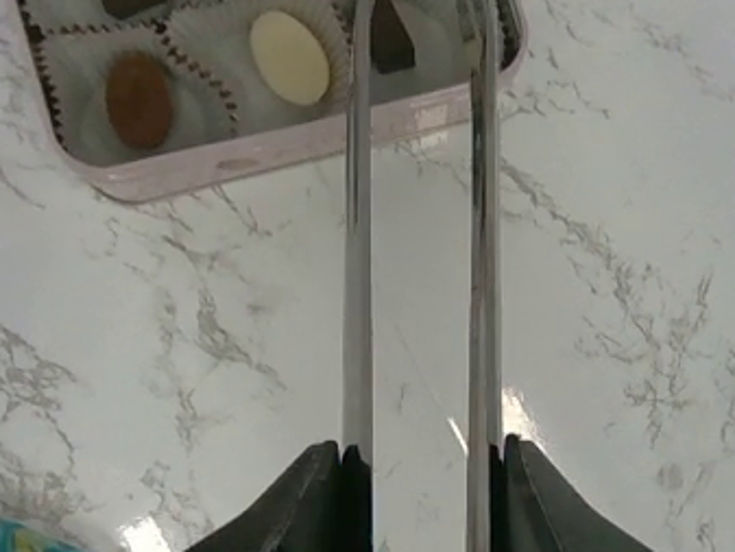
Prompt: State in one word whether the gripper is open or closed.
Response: Open

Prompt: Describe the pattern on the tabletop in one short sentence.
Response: The tabletop is white with grey marble-like veins.

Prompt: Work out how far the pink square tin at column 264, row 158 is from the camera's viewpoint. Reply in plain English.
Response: Relative to the camera, the pink square tin at column 264, row 158 sits at a depth of 351 millimetres.

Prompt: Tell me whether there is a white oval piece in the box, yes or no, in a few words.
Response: Yes, there is.

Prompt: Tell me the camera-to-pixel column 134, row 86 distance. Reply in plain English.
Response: Pixel column 134, row 86 has a depth from the camera of 351 millimetres.

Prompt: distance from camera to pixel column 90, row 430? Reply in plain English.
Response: Pixel column 90, row 430 appears at a camera distance of 359 millimetres.

